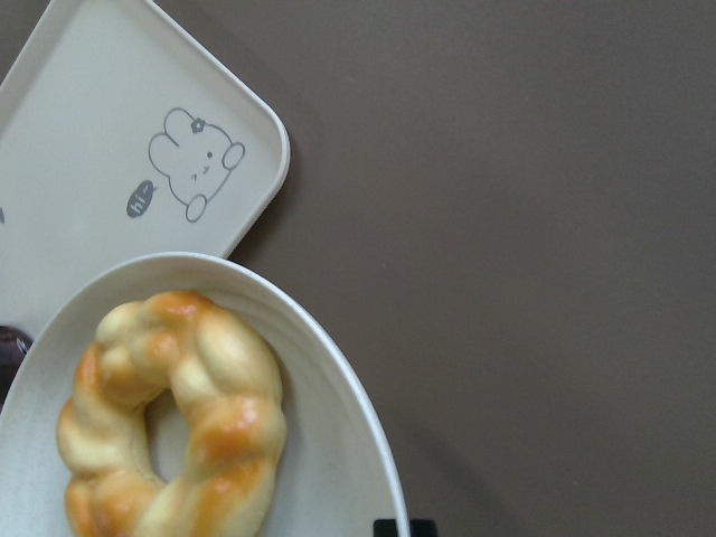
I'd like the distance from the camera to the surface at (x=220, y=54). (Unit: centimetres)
32.2 cm from the camera.

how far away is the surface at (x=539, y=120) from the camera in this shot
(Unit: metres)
About 0.259 m from the camera.

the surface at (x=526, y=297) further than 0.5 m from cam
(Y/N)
N

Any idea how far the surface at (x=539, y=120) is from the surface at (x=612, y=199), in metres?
About 0.053 m.

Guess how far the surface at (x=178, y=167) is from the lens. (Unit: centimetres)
33.1 cm.

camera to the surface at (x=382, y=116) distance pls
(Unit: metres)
Around 0.287 m.

